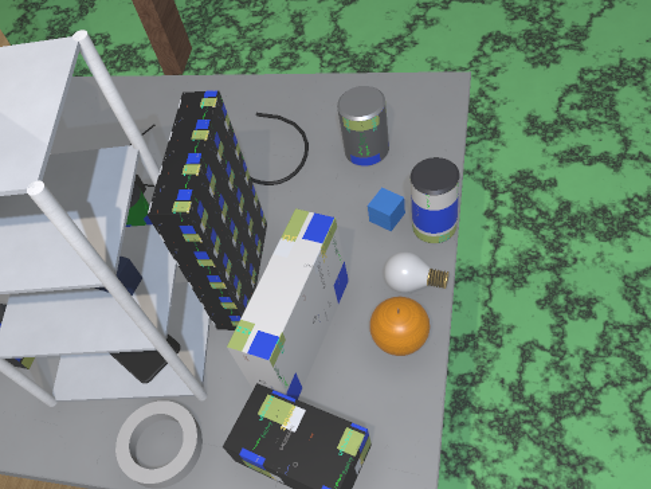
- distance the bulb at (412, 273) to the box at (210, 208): 29.6 cm.
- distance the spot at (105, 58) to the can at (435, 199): 220.5 cm.
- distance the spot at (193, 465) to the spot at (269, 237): 37.4 cm.
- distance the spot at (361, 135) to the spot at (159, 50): 169.9 cm.
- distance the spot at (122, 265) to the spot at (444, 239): 46.6 cm.
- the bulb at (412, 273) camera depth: 90.4 cm.
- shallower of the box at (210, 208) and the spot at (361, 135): The box at (210, 208).
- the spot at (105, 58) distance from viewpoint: 270.6 cm.
